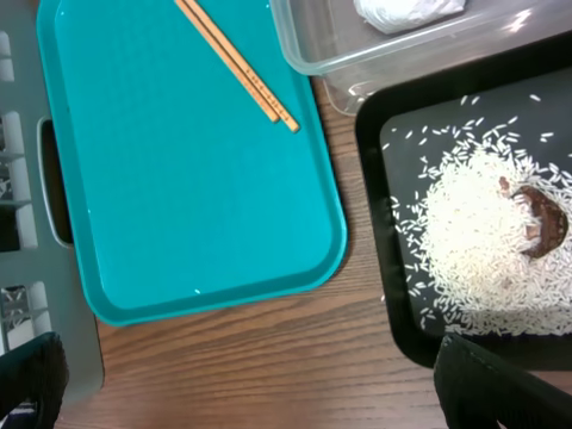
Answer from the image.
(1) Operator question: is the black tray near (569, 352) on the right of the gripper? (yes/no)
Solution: Yes.
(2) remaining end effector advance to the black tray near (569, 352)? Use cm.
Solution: 11 cm.
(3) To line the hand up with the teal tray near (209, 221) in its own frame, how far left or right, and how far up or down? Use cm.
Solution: 4 cm to the left and 9 cm down.
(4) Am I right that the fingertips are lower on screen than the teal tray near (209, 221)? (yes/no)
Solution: Yes.
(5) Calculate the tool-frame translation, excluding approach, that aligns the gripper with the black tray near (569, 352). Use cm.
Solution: 20 cm to the right and 11 cm down.
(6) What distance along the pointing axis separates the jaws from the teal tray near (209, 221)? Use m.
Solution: 0.26 m.
